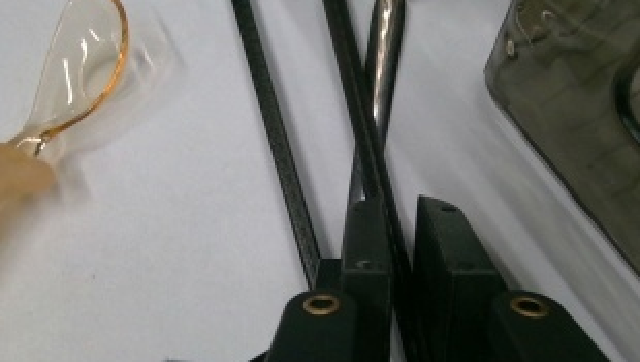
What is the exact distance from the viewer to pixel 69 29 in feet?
0.48

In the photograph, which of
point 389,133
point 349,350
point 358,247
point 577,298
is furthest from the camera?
point 389,133

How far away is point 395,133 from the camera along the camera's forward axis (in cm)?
12.5

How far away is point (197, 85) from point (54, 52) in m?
0.04

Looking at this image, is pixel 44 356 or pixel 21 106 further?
pixel 21 106

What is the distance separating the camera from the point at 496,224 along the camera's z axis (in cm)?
11.2

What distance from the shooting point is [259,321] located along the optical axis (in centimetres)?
10.5

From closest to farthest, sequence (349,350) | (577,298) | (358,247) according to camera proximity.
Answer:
(349,350) < (358,247) < (577,298)

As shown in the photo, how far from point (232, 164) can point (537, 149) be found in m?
0.08

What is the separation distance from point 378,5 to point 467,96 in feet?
0.14

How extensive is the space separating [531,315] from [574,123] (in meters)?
0.06

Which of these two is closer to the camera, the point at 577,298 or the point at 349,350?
the point at 349,350

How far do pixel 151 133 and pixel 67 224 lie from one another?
0.107 feet

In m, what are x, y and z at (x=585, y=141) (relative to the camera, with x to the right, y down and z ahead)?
(0.059, -0.009, 0.096)

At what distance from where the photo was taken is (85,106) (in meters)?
0.13

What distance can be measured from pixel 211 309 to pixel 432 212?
58 mm

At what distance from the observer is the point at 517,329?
58mm

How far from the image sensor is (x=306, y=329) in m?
0.06

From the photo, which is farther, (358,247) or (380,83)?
(380,83)

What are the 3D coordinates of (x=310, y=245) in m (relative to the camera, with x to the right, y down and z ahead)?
(-0.002, 0.016, 0.112)

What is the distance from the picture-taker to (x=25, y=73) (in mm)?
146

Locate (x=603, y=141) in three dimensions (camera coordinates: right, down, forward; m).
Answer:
(0.060, -0.008, 0.091)

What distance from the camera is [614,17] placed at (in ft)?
0.25
